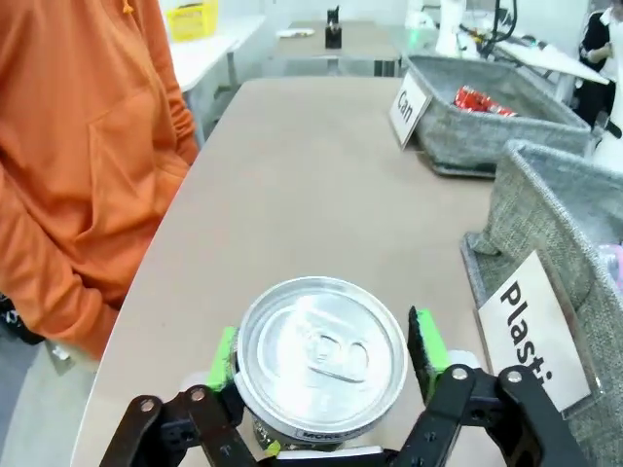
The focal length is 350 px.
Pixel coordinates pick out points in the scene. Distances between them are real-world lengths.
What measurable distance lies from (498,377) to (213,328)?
0.216m

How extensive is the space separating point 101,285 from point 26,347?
4.170 ft

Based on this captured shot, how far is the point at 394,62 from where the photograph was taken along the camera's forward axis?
1550mm

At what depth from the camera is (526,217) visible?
8.64 inches

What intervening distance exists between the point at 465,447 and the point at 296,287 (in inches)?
6.64

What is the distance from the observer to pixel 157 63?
0.510 m

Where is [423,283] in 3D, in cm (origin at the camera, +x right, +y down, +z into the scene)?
(9.4, 3.8, 28.9)

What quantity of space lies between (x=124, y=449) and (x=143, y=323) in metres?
0.210

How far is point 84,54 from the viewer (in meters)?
0.298

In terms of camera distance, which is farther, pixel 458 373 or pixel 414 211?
pixel 414 211

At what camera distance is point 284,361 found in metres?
0.108

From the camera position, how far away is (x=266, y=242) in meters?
0.329

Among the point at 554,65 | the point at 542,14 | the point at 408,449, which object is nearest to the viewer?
the point at 408,449

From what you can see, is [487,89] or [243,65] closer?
[487,89]

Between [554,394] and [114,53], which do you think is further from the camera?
[114,53]

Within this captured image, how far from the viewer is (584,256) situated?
151mm

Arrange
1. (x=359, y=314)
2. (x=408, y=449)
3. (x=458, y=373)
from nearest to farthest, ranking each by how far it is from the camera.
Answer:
1. (x=408, y=449)
2. (x=458, y=373)
3. (x=359, y=314)

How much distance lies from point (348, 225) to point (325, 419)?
0.259 meters

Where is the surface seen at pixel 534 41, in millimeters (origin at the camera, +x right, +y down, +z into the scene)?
(1442, -1285, 1713)

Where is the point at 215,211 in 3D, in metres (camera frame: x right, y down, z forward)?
(-0.103, -0.029, 0.365)

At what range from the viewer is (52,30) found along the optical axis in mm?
247

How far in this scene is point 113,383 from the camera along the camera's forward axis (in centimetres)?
22.1

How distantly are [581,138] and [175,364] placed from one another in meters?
0.506
